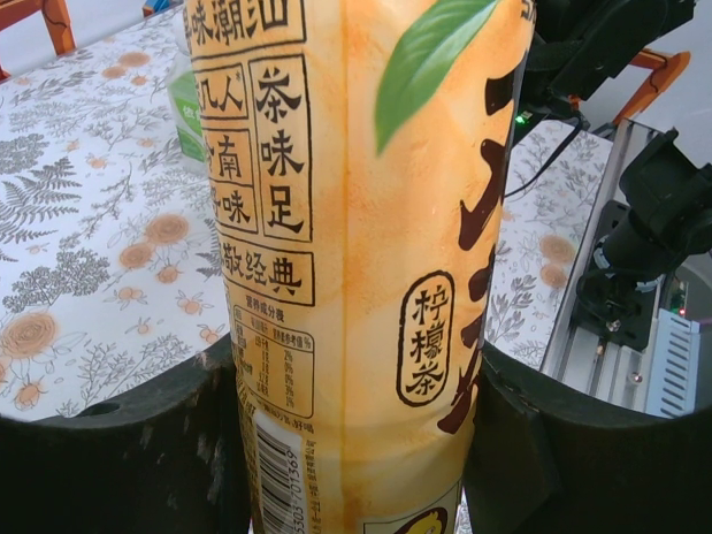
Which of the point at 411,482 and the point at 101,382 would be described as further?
the point at 101,382

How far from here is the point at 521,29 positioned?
0.065 m

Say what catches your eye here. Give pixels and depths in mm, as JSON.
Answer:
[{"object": "bottle", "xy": [358, 221], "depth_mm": 64}]

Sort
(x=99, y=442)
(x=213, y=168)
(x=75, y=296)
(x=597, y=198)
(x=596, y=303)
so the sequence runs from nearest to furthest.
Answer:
(x=99, y=442), (x=213, y=168), (x=75, y=296), (x=596, y=303), (x=597, y=198)

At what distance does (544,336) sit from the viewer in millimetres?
420

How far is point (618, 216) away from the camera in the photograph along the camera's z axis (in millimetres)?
522

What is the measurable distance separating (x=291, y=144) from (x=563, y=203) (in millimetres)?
547

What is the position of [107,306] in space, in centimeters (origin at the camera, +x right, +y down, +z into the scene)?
(-21.5, 3.4, 38.5)

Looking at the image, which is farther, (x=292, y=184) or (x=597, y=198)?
(x=597, y=198)

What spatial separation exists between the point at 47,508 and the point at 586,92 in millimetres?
265

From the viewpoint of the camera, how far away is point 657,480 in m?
0.046

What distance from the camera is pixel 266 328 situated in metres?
0.076

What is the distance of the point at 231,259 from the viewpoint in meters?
0.078

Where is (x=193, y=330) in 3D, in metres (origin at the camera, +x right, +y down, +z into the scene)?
(-0.138, 0.054, 0.382)

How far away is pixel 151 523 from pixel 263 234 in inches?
1.81

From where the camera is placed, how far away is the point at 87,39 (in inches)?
26.32

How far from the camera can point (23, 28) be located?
59.0 centimetres

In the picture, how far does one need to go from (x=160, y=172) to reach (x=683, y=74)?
2.244ft
